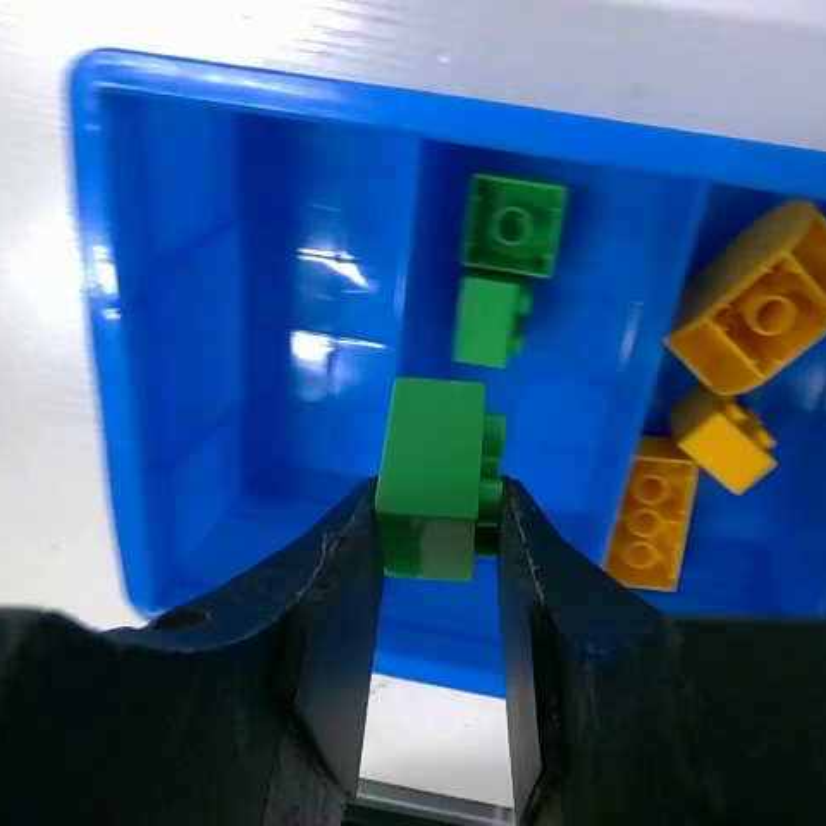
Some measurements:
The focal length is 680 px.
grip width for the green lego brick located at [513, 215] (mm): 33
closer to viewer the blue bin vs the yellow lego located at [789, 279]: yellow lego
the green lego brick located at [513, 215] range from camera (mm): 236
distance between the green lego brick located at [513, 215] and the blue bin located at [272, 215] (mm): 99
